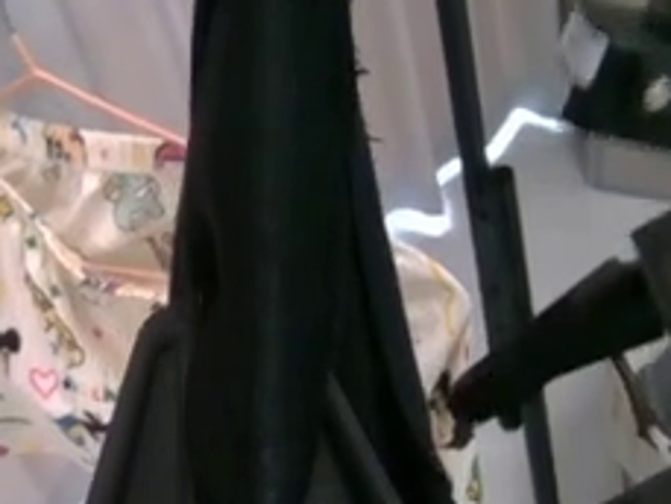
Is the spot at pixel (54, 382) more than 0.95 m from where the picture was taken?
No.

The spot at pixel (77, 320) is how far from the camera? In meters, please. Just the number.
0.558

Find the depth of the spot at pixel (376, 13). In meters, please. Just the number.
1.714

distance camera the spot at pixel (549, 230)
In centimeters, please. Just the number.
195.9

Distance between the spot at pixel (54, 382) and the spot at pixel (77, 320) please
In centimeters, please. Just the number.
5.1

